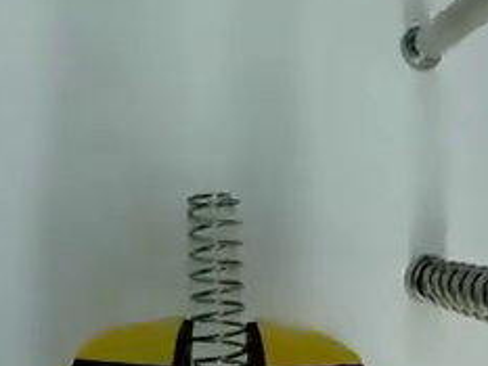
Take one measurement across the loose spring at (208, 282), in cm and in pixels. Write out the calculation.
Actual size: about 1.7 cm
Endpoints: (189, 283), (242, 281)
Size in the image = sqrt((242 - 189)^2 + (283 - 281)^2) = 53 px
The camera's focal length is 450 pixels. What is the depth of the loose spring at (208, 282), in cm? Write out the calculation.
Distance from the camera = focal length * actual size / size in the image = 450 * 1.7 / 53 = 14.4 cm
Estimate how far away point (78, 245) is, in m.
0.134
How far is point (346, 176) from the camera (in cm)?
14.4
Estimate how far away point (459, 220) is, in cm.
14.3
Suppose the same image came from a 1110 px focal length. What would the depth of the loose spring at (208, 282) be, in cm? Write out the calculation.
Distance from the camera = focal length * actual size / size in the image = 1110 * 1.7 / 53 = 35.6 cm
